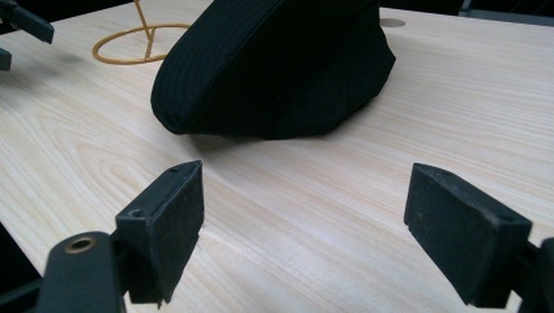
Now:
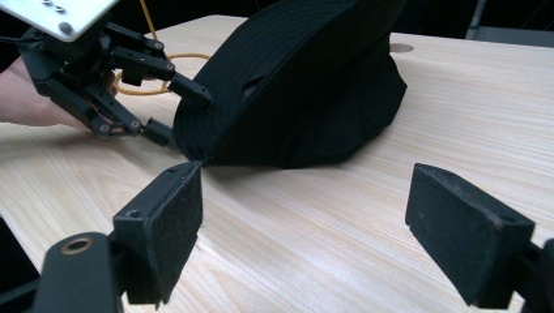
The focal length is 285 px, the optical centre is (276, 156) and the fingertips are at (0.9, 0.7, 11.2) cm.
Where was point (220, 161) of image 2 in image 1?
[198, 129]
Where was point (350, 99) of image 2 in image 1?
[339, 67]
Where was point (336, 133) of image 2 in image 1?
[324, 101]
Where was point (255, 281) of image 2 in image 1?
[247, 248]
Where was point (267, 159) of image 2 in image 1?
[249, 129]
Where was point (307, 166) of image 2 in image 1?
[292, 136]
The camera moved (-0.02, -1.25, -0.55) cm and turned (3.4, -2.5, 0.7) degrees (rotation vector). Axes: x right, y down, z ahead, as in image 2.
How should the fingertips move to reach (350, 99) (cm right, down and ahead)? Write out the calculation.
Match in image 1: (339, 67)
Lens distortion: small, but there's too little parallax to triangulate reliably
Depth ~ 24.0 cm
Right of the camera = (x - centre x) * depth / focal length = (350 - 276) * 24.0 / 285 = 6.2 cm
Down from the camera = (y - centre y) * depth / focal length = (99 - 156) * 24.0 / 285 = -4.8 cm
Offset = (right, down, depth) - fingertips = (6.2, -4.8, 24.0) - (0.9, 0.7, 11.2) = (5.3, -5.5, 12.8) cm
Would closing now pinch that exact spot? no
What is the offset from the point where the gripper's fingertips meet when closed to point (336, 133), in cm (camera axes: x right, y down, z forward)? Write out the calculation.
Match in image 1: (324, 101)
Lens distortion: small
Corrected for the turn = (324, 101) rotated by (-3.4, 2.5, -0.7) degrees = (336, 117)
Parallax in y = 117 - 133 = -16 px
Pixels from centre = 117 - 156 = -39 px
Depth = (focal length * move down - pixels from centre * move ahead) / parallax = (285 * (-1.25) - (-39) * (-0.55)) / (-16) = (-356.25 - 21.45) / (-16) = -377.7 / (-16) = 23.6 cm
Right of the camera = (x - centre x) * depth / focal length = (336 - 276) * 23.6 / 285 = 5.0 cm
Down from the camera = (y - centre y) * depth / focal length = (133 - 156) * 23.6 / 285 = -1.9 cm
Offset = (right, down, depth) - fingertips = (5.0, -1.9, 23.6) - (0.9, 0.7, 11.2) = (4.1, -2.6, 12.4) cm
Would closing now pinch that exact spot? no
